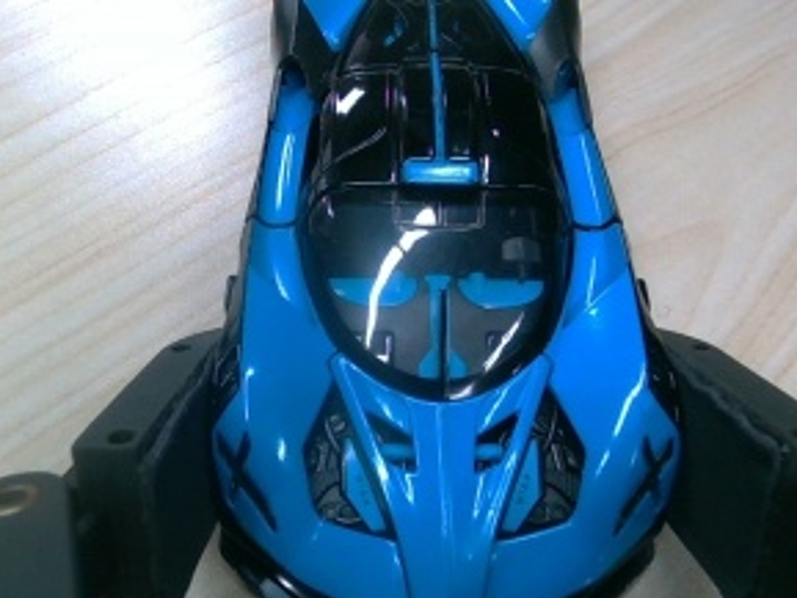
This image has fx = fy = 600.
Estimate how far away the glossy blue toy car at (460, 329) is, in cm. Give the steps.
Real span ~ 5.7 cm
Edge pixels: (227, 329), (652, 329)
Span in pixels = 652 - 227 = 425 px
Depth = focal length * real span / span in pixels = 600 * 5.7 / 425 = 8.0 cm
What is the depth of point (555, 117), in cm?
9.9
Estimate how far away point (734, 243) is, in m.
0.13
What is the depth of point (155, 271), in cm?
12.5
